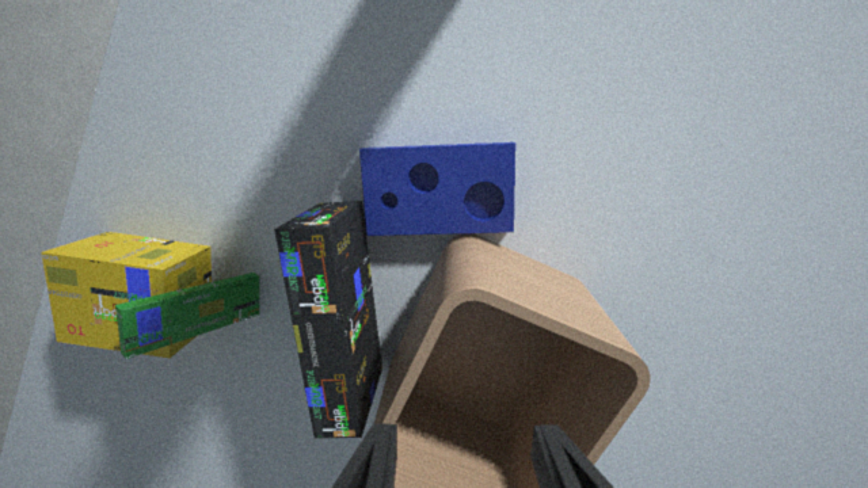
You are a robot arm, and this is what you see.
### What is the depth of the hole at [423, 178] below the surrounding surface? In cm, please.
1.1 cm

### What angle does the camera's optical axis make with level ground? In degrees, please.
73°

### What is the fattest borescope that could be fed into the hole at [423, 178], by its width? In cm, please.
2.5 cm

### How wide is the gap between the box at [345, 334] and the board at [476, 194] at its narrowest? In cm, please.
0.5 cm

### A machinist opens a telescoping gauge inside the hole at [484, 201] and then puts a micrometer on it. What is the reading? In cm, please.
3.2 cm

